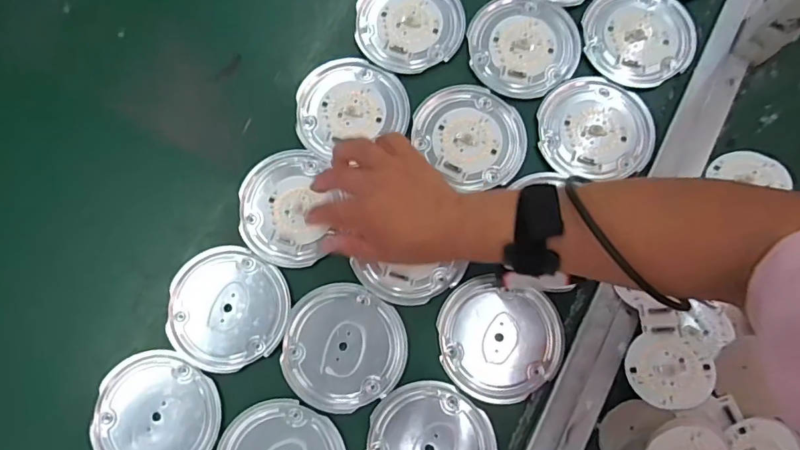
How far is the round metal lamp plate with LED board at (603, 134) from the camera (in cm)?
45.8
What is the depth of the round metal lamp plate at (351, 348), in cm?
42.6
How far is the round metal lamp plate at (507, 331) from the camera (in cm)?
42.5
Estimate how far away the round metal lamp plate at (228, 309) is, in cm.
43.4
